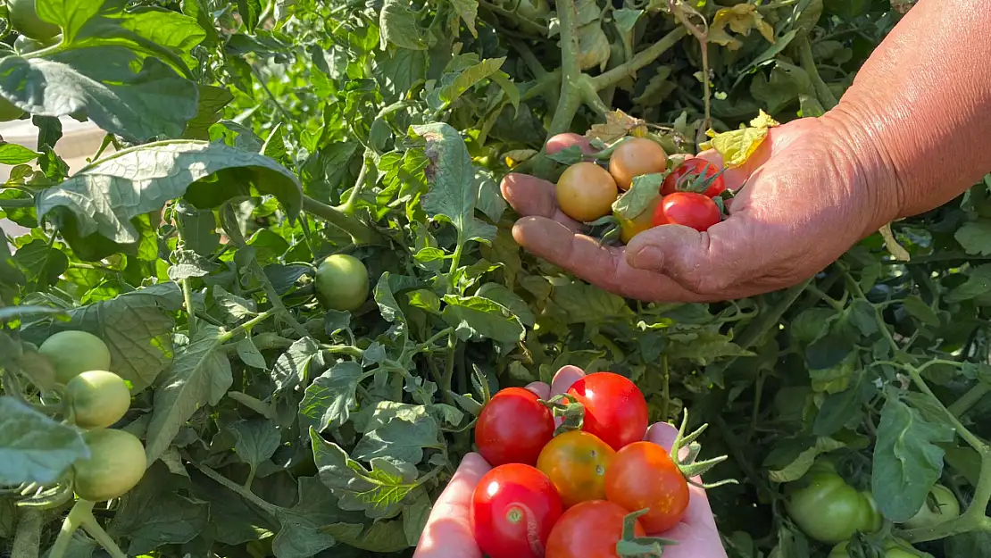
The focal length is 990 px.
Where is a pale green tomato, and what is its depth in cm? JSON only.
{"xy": [109, 465], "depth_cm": 39.5}
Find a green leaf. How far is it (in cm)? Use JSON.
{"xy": [155, 187], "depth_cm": 40.7}
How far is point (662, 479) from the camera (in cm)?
52.0
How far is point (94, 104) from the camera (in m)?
0.412
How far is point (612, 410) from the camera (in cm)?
57.3
